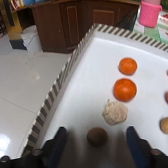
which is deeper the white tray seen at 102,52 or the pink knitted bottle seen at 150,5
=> the pink knitted bottle
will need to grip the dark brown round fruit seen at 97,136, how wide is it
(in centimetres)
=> approximately 2.4 cm
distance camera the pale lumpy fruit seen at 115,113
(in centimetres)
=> approximately 13.8 cm
